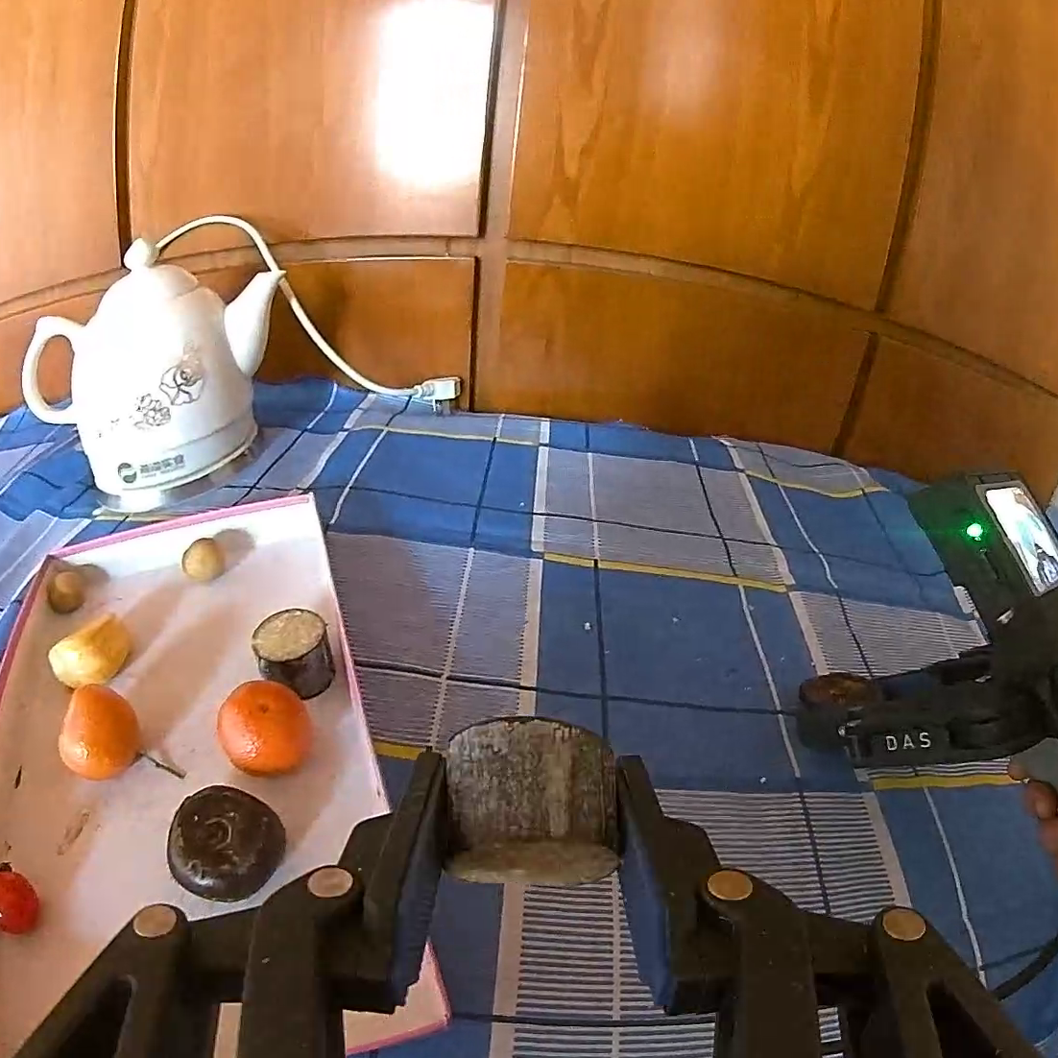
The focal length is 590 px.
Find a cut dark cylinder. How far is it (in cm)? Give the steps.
Position in the image: (528, 784)
Edges: (448, 801), (615, 801)
Size in pixels = 615 - 448 = 167 px
Real size ≈ 3.0 cm
Depth = focal length * real size / size in pixels = 590 * 3.0 / 167 = 10.6 cm
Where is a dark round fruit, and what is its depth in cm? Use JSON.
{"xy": [224, 836], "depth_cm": 18.1}
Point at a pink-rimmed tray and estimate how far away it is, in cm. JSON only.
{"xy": [90, 845], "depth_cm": 18.8}
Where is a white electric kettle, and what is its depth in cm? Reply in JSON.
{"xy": [165, 364], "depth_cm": 33.0}
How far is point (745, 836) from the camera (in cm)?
23.4
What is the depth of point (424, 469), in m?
0.44
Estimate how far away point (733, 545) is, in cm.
40.6
